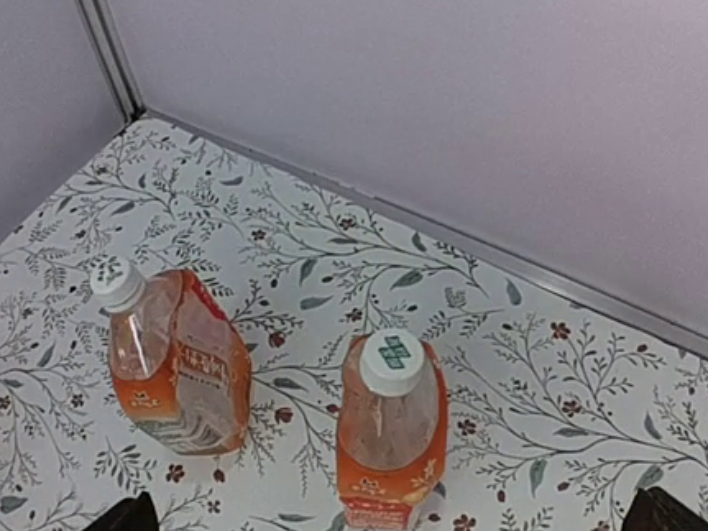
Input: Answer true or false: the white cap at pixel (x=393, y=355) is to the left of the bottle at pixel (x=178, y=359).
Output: false
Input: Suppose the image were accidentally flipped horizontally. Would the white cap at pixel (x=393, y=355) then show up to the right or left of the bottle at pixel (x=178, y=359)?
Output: left
